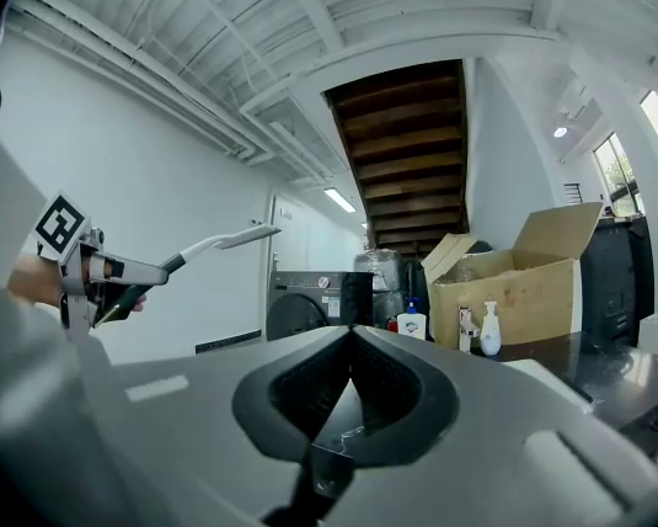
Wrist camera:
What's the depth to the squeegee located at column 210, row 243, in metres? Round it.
0.29
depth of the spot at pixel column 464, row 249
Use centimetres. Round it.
56
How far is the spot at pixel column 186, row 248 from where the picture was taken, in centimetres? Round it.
164
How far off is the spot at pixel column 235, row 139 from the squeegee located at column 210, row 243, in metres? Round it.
2.05
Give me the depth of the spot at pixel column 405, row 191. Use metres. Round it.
1.90
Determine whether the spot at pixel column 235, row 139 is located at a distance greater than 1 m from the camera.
Yes
